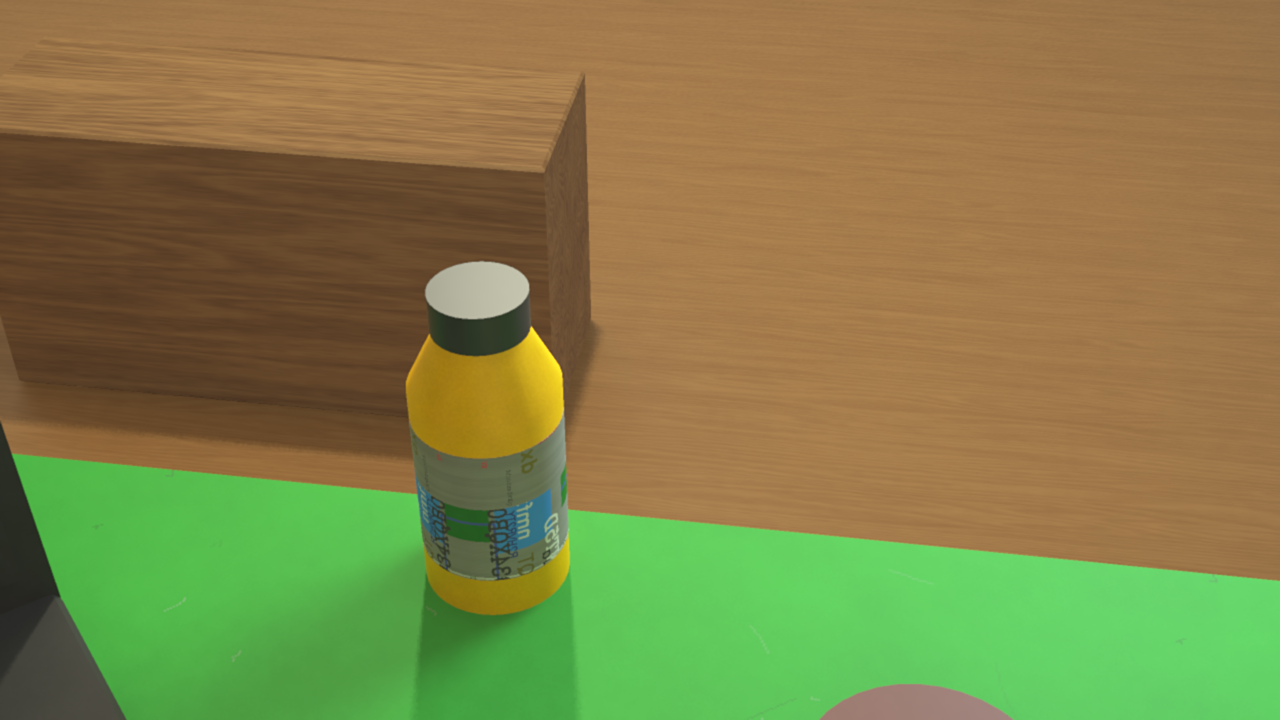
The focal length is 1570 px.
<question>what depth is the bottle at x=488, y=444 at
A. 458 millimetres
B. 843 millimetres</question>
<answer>A. 458 millimetres</answer>
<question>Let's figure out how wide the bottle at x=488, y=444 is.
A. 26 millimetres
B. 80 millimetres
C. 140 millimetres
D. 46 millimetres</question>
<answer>D. 46 millimetres</answer>
